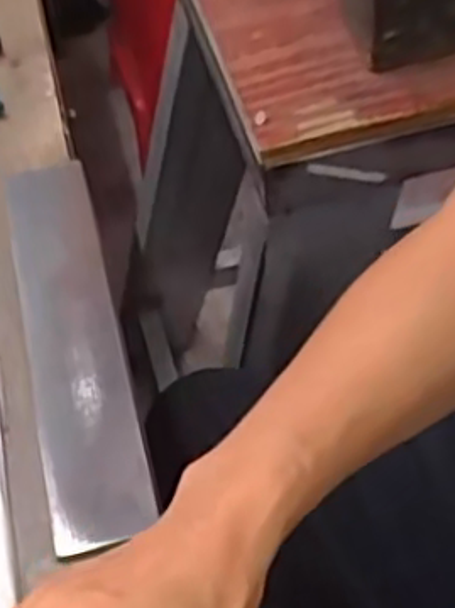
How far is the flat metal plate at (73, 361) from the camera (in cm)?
49.9
